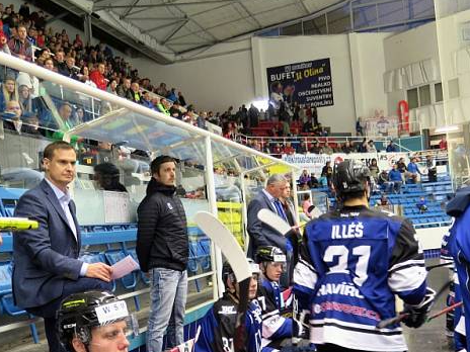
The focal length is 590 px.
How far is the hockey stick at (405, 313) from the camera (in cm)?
276.0
